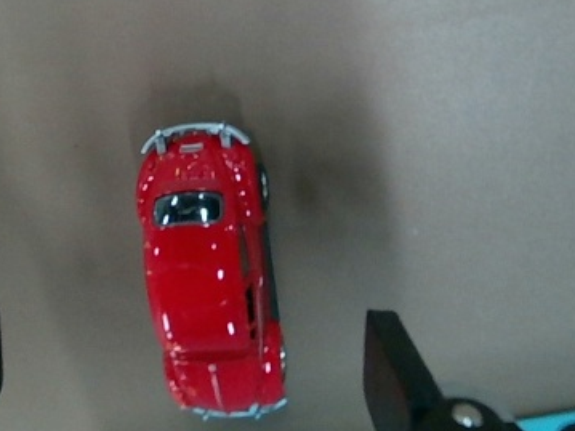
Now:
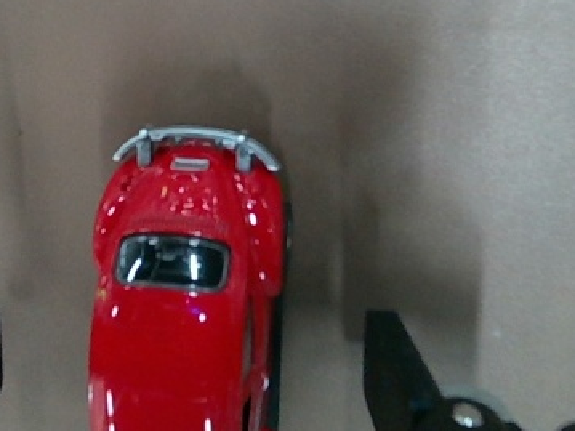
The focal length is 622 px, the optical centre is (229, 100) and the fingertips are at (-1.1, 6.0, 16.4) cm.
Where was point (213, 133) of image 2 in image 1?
[204, 125]
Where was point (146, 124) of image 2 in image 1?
[159, 126]
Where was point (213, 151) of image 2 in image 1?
[205, 136]
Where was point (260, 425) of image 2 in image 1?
[263, 312]
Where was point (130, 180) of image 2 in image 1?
[154, 164]
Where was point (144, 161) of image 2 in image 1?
[162, 150]
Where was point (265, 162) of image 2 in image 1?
[239, 139]
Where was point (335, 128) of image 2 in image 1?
[284, 109]
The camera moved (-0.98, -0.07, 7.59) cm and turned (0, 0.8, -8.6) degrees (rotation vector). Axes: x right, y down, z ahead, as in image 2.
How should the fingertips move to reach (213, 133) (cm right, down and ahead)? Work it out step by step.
Same point in image 1: (204, 125)
Lens distortion: small
With the camera's turn undone = (204, 125) rotated by (0, -0.8, 8.6) degrees = (192, 120)
Parallax in x = 192 - 213 = -21 px
Pixels from centre = 192 - 229 = -37 px
Depth = (focal length × move right - pixels from centre × move ahead) / parallax = (622 × (-0.98) - (-37) × 7.59) / (-21) = (-609.56 - (-280.83)) / (-21) = -328.73 / (-21) = 15.7 cm
Right of the camera = (x - centre x) × depth / focal length = (213 - 229) × 15.7 / 622 = -0.4 cm
Down from the camera = (y - centre y) × depth / focal length = (133 - 100) × 15.7 / 622 = 0.8 cm
Offset = (right, down, depth) - fingertips = (-0.4, 0.8, 15.7) - (-1.1, 6.0, 16.4) = (0.7, -5.2, -0.7) cm
If I closed now, would that point be between the fingertips? no
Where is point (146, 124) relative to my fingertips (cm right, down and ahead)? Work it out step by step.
Same point in image 1: (159, 126)
Lens distortion: small
With the camera's turn undone = (159, 126) rotated by (0, -0.8, 8.6) degrees = (147, 115)
Parallax in y = 115 - 124 = -9 px, too small to triangulate
Depth ≈ 15.7 cm
Right of the camera = (x - centre x) × depth / focal length = (146 - 229) × 15.7 / 622 = -2.1 cm
Down from the camera = (y - centre y) × depth / focal length = (124 - 100) × 15.7 / 622 = 0.6 cm
Offset = (right, down, depth) - fingertips = (-2.1, 0.6, 15.7) - (-1.1, 6.0, 16.4) = (-1.0, -5.4, -0.7) cm
If I closed now, would that point be between the fingertips? no
